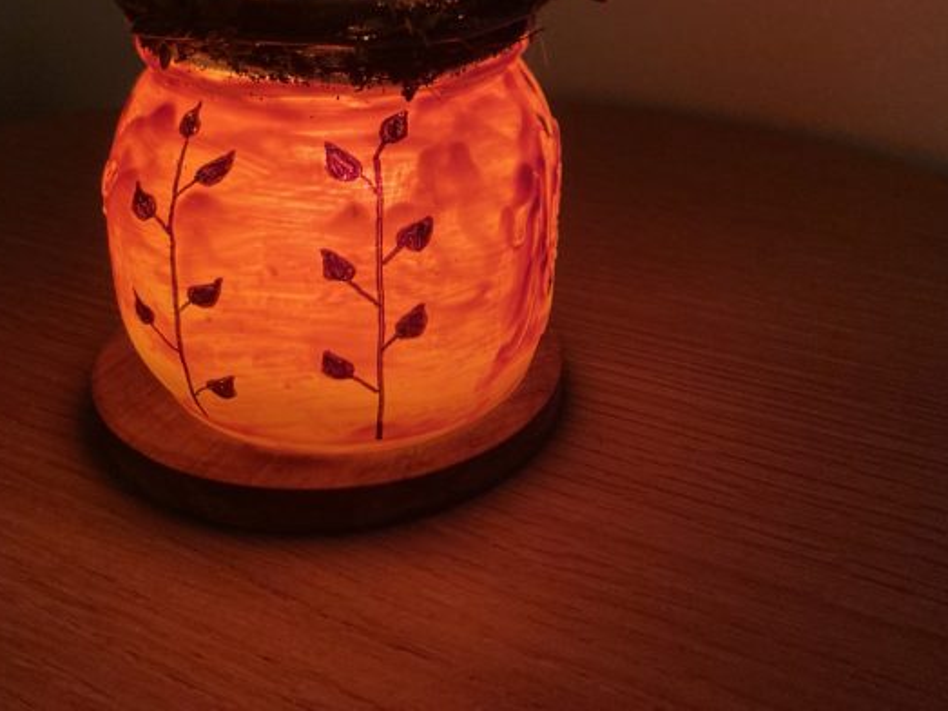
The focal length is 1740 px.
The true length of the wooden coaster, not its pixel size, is 8.6 centimeters.
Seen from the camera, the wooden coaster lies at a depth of 35.2 centimeters.
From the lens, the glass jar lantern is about 32.5 centimeters away.
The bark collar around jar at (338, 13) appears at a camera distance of 31.4 centimeters.
